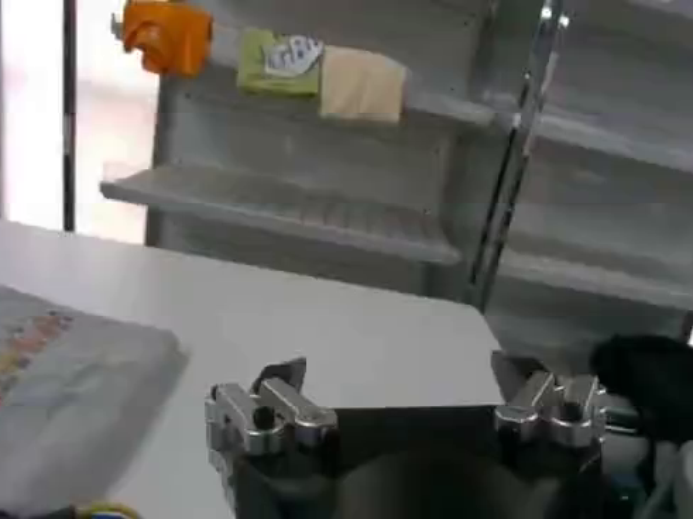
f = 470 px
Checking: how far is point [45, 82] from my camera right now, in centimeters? 171.4 centimeters
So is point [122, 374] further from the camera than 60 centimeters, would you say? no
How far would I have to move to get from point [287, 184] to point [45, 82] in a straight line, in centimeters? 93.8 centimeters
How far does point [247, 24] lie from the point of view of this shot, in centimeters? 143.5 centimeters
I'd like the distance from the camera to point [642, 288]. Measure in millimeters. 1222 millimeters
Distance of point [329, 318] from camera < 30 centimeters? no
